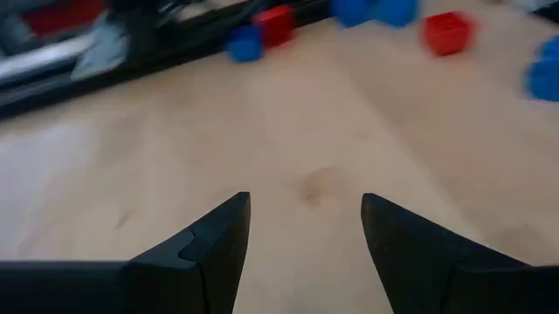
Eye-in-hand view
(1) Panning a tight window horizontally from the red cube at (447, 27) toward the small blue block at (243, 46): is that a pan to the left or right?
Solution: left
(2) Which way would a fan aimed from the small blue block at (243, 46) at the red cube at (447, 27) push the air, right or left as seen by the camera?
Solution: right
